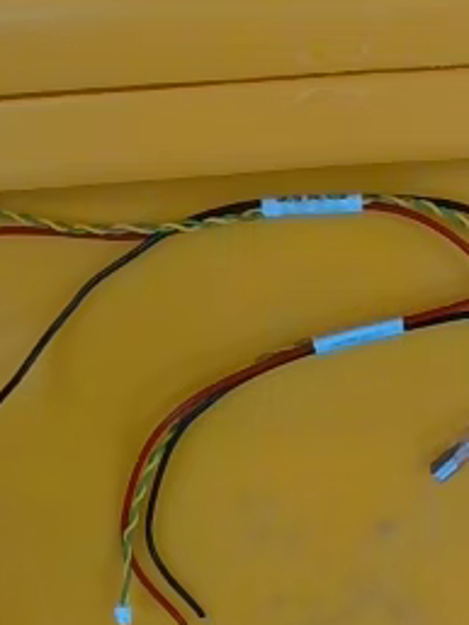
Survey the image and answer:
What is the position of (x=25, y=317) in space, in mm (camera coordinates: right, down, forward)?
(-52, 2, 247)

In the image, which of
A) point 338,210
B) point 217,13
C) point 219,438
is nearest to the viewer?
point 217,13

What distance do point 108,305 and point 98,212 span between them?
0.024 metres

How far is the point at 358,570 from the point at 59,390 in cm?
9.8

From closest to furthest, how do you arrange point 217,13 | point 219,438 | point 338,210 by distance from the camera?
point 217,13, point 338,210, point 219,438

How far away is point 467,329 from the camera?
24.2 cm

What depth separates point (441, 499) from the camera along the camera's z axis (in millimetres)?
260

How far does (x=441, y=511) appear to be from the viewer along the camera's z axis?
26.1 centimetres

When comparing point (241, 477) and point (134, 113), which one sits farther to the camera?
point (241, 477)

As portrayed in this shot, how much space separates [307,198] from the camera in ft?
0.758

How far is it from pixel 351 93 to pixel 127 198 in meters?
0.087

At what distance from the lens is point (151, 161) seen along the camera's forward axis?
0.167 meters

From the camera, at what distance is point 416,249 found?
23.6 centimetres

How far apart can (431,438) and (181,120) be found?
12.7cm

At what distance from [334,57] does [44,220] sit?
0.100 meters

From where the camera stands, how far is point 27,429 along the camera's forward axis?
10.17 inches

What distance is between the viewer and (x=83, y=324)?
247 mm

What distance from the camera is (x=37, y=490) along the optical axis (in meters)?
0.265

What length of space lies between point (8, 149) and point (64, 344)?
0.293ft

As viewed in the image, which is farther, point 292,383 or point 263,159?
point 292,383

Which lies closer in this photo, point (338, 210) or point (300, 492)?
point (338, 210)

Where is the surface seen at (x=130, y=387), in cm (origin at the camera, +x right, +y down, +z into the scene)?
(-2.7, 2.0, 25.3)

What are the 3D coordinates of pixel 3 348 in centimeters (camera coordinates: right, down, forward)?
(-5.9, 1.0, 25.1)
